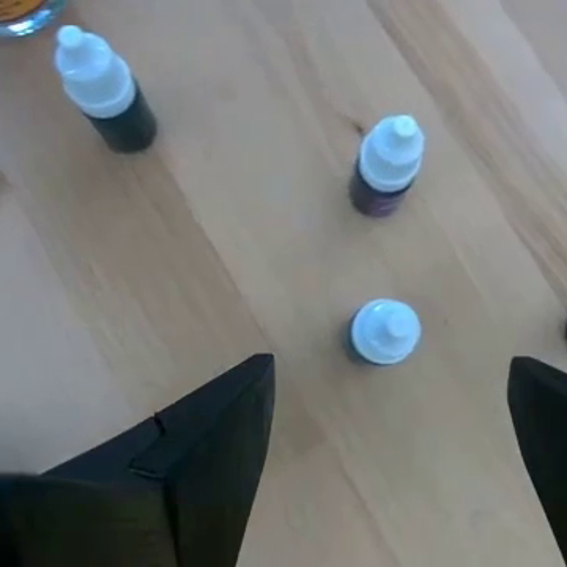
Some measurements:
to point at the white-capped dropper bottle @ (98, 81) how must the gripper move in left right and up down Answer: left 3.0 inches, up 2.4 inches
Would moving the gripper 3 inches in its pointing direction leave it still before the white-capped dropper bottle @ (98, 81)? Yes or no? Answer: no
